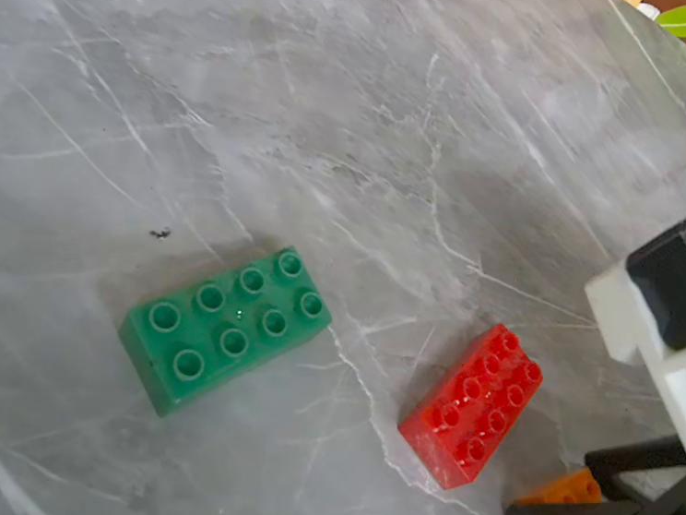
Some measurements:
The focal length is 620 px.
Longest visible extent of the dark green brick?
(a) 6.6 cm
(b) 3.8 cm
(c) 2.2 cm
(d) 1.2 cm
a
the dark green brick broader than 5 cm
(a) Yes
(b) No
b
